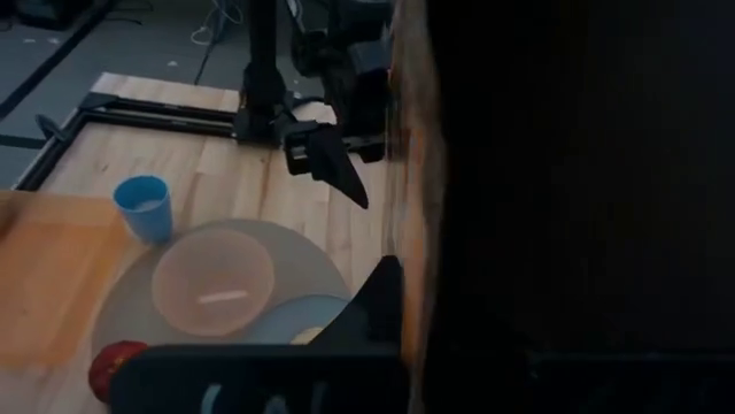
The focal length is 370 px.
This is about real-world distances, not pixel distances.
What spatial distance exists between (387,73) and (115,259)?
0.553m

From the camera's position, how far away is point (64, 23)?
2453mm

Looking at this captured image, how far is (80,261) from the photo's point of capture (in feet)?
1.956

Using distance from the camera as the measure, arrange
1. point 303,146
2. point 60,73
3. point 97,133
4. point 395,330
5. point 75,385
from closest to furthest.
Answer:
point 395,330 < point 303,146 < point 75,385 < point 97,133 < point 60,73

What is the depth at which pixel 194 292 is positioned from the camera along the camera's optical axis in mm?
567

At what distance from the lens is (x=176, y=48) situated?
2.562 metres

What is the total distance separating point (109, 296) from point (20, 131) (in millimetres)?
1882

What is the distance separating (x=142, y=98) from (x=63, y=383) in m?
0.637

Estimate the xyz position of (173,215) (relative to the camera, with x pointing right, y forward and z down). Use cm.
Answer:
(-36.5, 68.9, 1.0)

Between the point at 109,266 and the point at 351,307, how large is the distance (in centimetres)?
67.8

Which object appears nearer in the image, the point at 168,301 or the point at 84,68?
the point at 168,301

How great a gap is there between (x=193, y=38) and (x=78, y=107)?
2272 mm

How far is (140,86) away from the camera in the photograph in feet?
2.939

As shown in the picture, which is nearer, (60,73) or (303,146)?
(303,146)

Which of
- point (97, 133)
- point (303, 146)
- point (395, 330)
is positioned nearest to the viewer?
point (395, 330)

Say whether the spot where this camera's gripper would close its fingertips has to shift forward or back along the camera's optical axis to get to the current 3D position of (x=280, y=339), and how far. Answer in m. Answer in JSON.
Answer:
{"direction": "forward", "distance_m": 0.463}

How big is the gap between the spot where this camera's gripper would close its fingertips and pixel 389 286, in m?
0.027

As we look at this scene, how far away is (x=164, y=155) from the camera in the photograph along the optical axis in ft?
2.560

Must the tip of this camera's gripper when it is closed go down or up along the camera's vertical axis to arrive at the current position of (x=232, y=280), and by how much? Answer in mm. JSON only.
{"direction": "down", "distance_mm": 92}

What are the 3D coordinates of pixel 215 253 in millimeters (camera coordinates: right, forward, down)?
(-254, 610, 71)

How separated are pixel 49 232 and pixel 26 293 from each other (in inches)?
4.44

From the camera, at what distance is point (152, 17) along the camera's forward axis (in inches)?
108.79

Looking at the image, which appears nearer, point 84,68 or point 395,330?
point 395,330

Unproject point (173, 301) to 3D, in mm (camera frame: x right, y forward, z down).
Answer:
(-290, 546, 135)

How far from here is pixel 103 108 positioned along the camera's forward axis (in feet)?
2.644

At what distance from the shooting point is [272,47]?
69.7 centimetres

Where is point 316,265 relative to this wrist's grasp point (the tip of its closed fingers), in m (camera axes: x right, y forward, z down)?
(-0.108, 0.573, 0.081)
